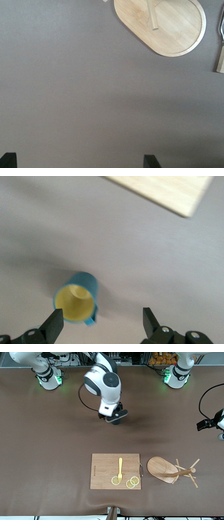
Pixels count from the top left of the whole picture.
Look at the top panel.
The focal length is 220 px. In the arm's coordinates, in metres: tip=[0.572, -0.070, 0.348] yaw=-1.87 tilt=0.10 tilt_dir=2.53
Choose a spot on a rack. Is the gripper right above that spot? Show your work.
Rack: pixel (161, 18)
Where the gripper would land: (94, 83)
Gap right in the picture ≈ 0.152 m
Gap up in the picture ≈ 0.145 m
Picture right, in the arm's axes = (cos(yaw), sin(yaw)) = (cos(-1.87), sin(-1.87)) = (-0.295, -0.956)
Picture up, in the arm's axes = (-sin(yaw), cos(yaw)) = (0.956, -0.295)
Move = gap right * picture right + gap up * picture up = 0.152 * (-0.295, -0.956) + 0.145 * (0.956, -0.295) = (0.094, -0.188) m
New position = tip + move = (0.572, -0.070) + (0.094, -0.188) = (0.666, -0.258) m
Distance to move = sqrt(0.094^2 + (-0.188)^2) = 0.210 m
Lined up (within 0.02 m)? 0.210 >= 0.02, so no
